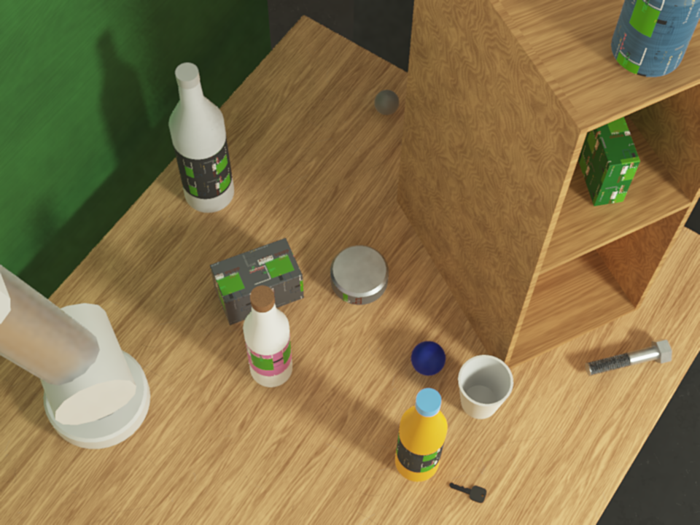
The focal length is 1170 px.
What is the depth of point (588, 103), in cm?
112.2
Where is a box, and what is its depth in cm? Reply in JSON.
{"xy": [254, 273], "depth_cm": 163.9}
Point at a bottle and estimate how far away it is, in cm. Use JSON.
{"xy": [200, 145], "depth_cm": 160.7}
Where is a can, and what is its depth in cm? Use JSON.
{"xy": [359, 275], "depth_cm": 168.4}
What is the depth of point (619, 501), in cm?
249.6
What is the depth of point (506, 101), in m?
1.243
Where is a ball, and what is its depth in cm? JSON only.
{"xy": [386, 102], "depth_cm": 182.3}
